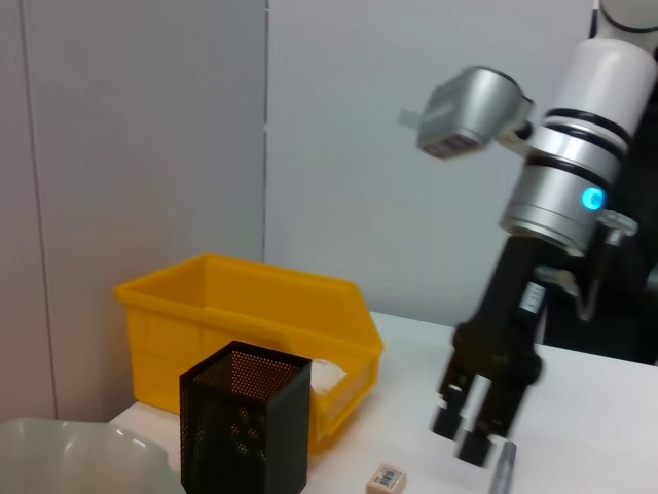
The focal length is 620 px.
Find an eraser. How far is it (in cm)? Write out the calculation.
Location: (386, 477)
Edge pixels: (370, 479), (405, 479)
Size in pixels = 405 - 370 = 35 px
Real size ~ 2.8 cm
Distance = focal length * real size / size in pixels = 620 * 2.8 / 35 = 49.6 cm
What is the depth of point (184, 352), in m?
0.559
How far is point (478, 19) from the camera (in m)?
0.773
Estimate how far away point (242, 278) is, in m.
0.664
